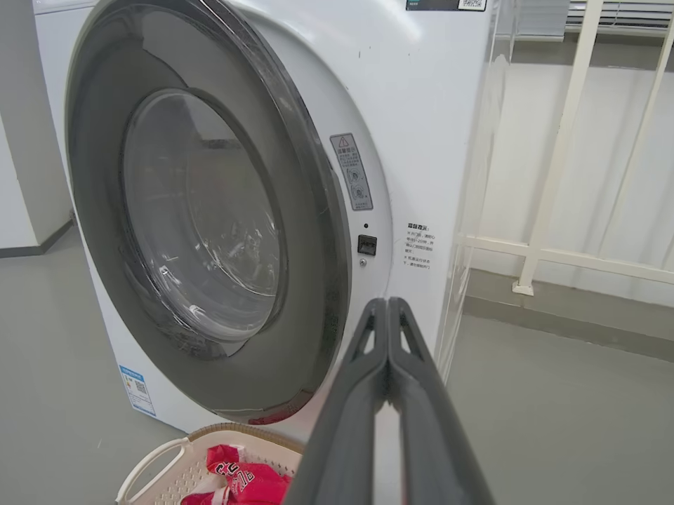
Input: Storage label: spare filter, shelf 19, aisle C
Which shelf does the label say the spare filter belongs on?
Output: Shelf 19
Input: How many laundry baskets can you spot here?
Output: There is one laundry basket.
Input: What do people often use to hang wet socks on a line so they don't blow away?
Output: Clothes pegs
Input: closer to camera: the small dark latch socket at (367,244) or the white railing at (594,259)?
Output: The small dark latch socket
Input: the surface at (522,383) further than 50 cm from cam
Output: Yes
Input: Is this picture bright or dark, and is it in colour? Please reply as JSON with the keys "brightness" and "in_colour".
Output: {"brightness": "bright", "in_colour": true}
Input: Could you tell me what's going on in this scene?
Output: A white front-loading washing machine with a big dark-rimmed round door stands on a grey floor. A pale basket holding red fabric sits in front of it, and a gripper reaches in from the bottom of the view. There is a white railing off to the right.
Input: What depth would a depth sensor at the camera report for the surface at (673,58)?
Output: Around 80.8 cm
